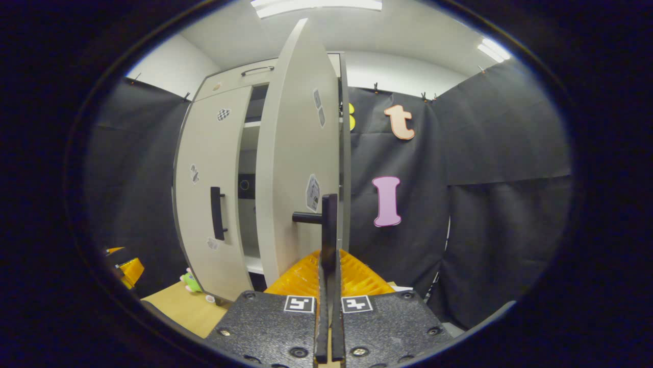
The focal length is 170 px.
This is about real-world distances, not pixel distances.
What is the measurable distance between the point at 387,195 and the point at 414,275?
69.1cm

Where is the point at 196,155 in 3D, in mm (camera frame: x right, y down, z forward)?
(-381, -107, 354)

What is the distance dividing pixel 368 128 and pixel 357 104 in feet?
0.67

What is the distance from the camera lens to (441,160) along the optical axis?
849 millimetres

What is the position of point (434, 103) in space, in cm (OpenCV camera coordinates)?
(76.1, -67.8, 82.2)

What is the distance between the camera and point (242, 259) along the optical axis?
1.205 feet

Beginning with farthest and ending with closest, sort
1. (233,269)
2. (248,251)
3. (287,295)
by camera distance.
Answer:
1. (248,251)
2. (233,269)
3. (287,295)

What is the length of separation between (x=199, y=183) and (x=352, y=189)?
721 mm

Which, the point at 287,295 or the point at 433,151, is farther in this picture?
the point at 433,151

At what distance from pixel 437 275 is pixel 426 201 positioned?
2.248 feet

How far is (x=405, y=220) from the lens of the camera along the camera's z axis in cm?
86.9

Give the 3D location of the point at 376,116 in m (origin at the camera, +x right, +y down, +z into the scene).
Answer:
(0.304, -0.506, 0.898)

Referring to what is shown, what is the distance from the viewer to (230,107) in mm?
357

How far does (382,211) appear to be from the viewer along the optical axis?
0.86 metres

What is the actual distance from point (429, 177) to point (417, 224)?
13.00 inches

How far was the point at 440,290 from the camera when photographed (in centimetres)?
79.9

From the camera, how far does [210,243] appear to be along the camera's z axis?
0.36 meters

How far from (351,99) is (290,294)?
43.30 inches

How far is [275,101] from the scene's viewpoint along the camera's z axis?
0.11 meters

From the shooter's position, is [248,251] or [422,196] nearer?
[248,251]

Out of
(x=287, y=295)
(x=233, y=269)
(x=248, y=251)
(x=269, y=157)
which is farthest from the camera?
(x=248, y=251)

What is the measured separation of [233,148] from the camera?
356 millimetres
